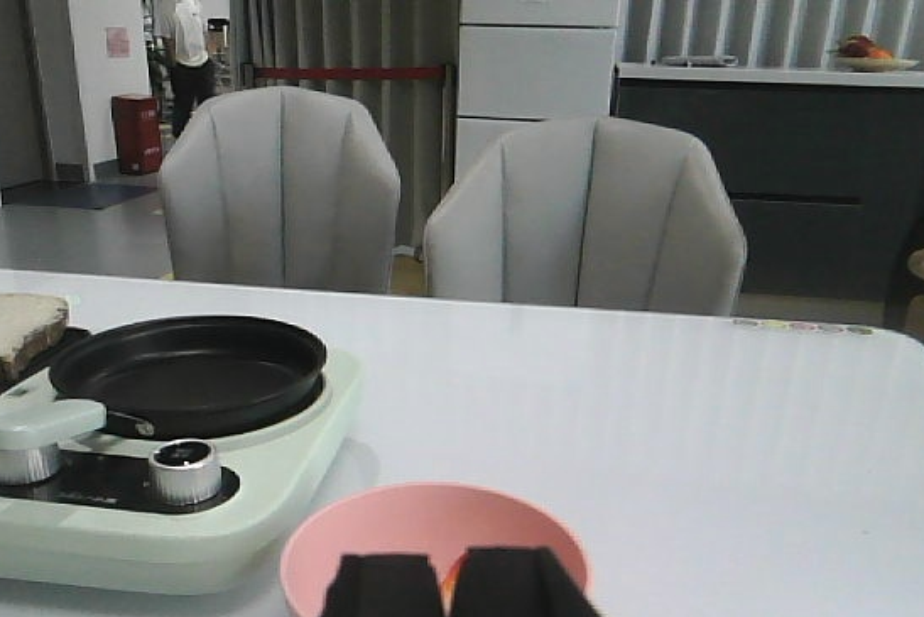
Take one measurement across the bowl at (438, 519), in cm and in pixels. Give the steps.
True size ≈ 13.4 cm
Edge pixels: (280, 566), (565, 526)
Size in the image = sqrt((565 - 280)^2 + (566 - 526)^2) = 288 px
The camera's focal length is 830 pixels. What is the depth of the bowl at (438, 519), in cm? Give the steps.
Distance from the camera = focal length * true size / size in the image = 830 * 13.4 / 288 = 38.6 cm
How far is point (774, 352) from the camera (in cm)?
78.9
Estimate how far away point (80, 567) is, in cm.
38.6
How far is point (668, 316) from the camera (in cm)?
88.2
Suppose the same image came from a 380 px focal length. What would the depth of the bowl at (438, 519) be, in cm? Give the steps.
Distance from the camera = focal length * true size / size in the image = 380 * 13.4 / 288 = 17.7 cm
